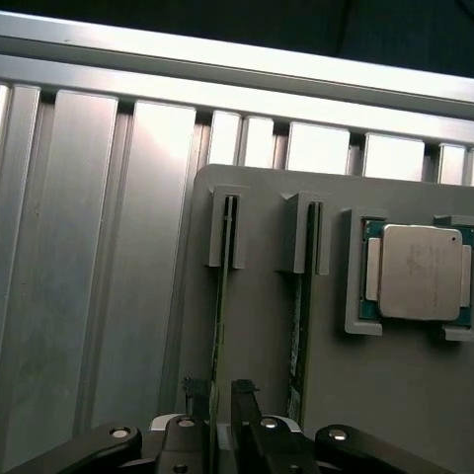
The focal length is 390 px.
[request] How wide do my fingers need to spread to hold the square silver processor chip at x=422, y=256 (centimetres)?
[reply] About 3.7 centimeters.
[request] Guess how far the square silver processor chip at x=422, y=256 is from the lens. Report lengths in centimetres.
[reply] About 17.5 centimeters.
